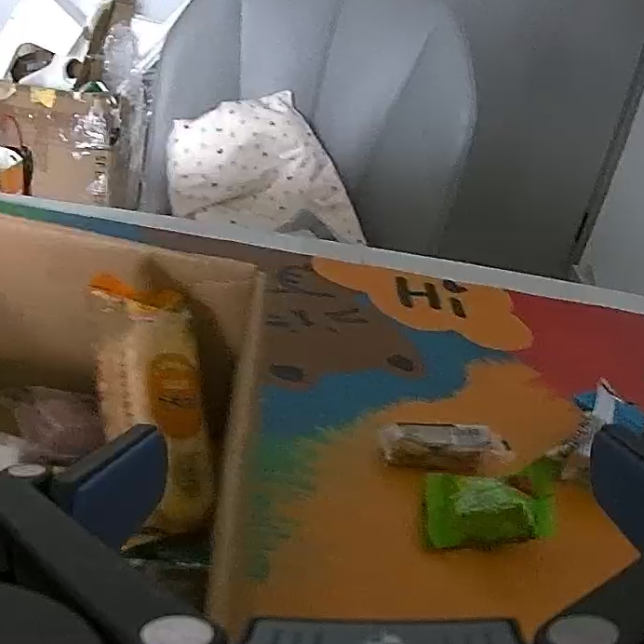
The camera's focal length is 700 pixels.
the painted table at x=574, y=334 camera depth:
19.8 in.
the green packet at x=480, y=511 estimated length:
2.5 in.
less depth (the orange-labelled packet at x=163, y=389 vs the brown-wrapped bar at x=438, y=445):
The orange-labelled packet.
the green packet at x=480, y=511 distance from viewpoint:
11.7 in.
